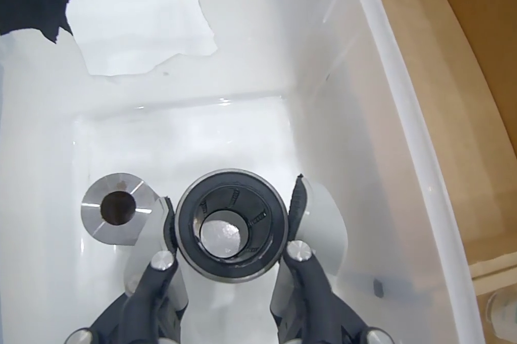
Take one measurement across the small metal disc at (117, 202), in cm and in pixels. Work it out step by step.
Real size ≈ 3.8 cm
Edge pixels: (99, 241), (132, 174)
Size in pixels = √((132 - 99)² + (241 - 174)²) = 75 px
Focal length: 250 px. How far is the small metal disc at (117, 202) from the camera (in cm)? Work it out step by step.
Distance from the camera = focal length × real size / size in pixels = 250 × 3.8 / 75 = 12.7 cm
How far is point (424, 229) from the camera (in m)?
0.092
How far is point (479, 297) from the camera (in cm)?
18.1
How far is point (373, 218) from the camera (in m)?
0.123
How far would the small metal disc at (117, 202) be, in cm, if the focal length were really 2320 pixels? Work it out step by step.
Distance from the camera = focal length × real size / size in pixels = 2320 × 3.8 / 75 = 117.5 cm
